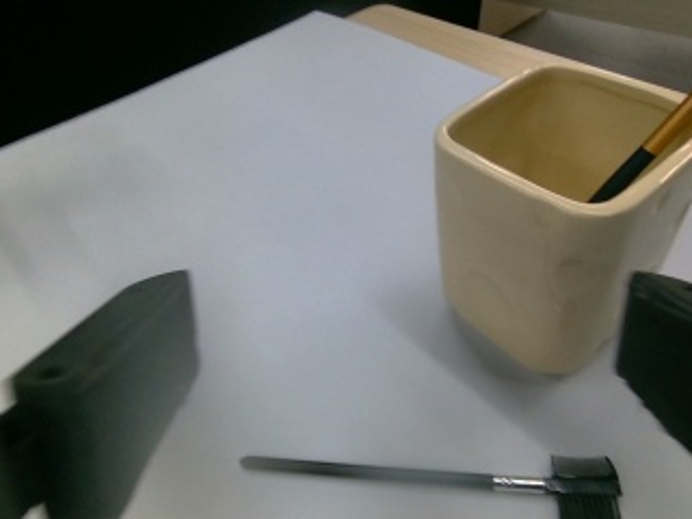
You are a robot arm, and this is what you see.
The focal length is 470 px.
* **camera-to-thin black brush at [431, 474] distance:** 0.202 m
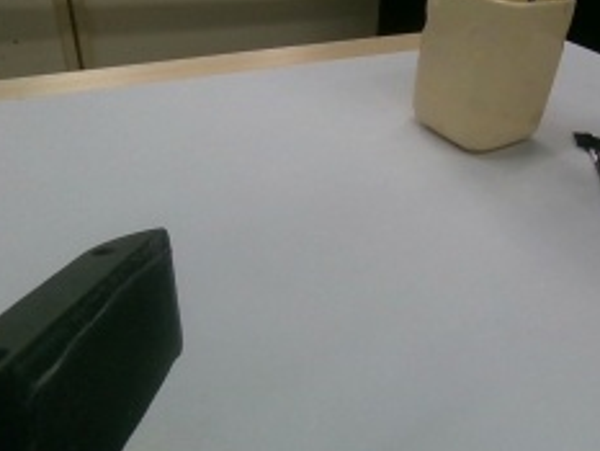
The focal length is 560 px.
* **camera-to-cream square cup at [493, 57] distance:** 0.352 m
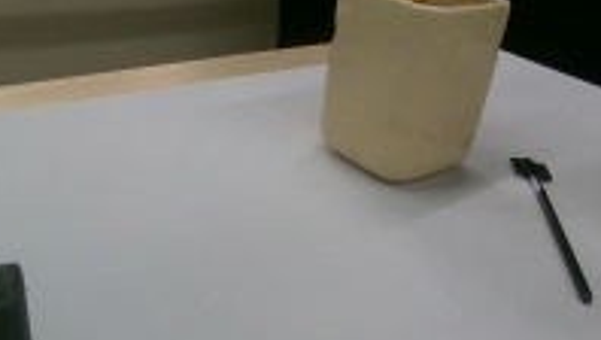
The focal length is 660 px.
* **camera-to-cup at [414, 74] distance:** 0.385 m
